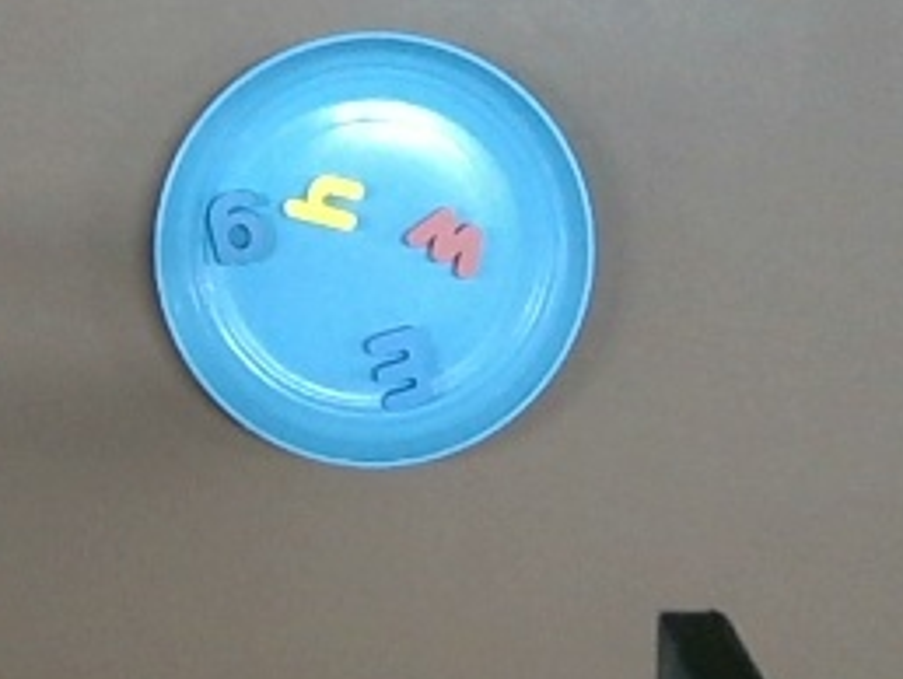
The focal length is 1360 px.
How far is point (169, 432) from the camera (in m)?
0.635
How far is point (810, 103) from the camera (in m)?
0.628
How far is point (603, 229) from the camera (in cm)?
63.1
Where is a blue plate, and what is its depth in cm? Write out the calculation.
Pixel: (379, 204)
Edges: (155, 250), (593, 250)
Span in pixels = 593 - 155 = 438 px
Actual span: about 19.6 cm
Distance = focal length * actual span / span in pixels = 1360 * 19.6 / 438 = 60.9 cm
